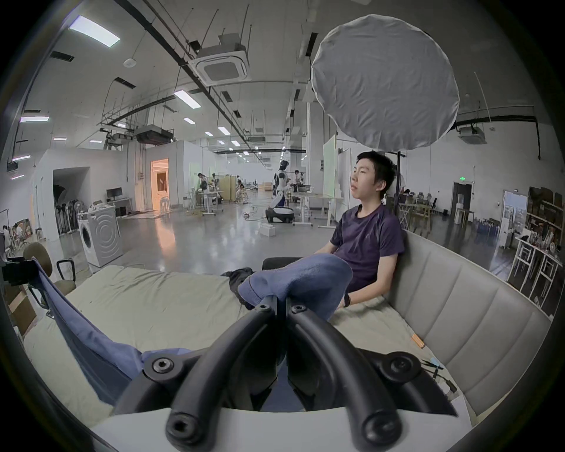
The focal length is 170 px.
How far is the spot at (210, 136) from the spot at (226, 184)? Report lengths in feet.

Around 8.4 feet

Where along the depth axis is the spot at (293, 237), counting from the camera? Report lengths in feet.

Around 10.4 feet

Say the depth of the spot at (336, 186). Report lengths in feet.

Around 11.7 feet

